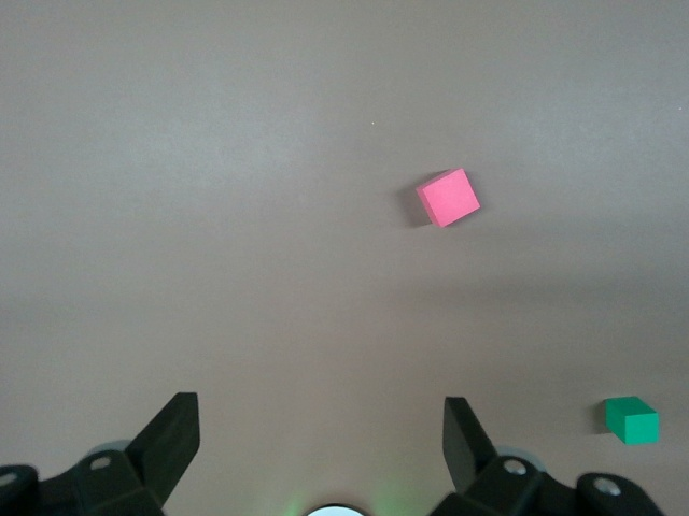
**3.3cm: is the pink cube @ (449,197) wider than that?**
yes

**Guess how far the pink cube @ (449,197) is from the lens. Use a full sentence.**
The distance between the camera and the pink cube @ (449,197) comes out to 55.9cm.

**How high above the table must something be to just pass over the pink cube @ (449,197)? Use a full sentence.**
Measured up from the table, the highest point of the pink cube @ (449,197) is at 5.8cm.

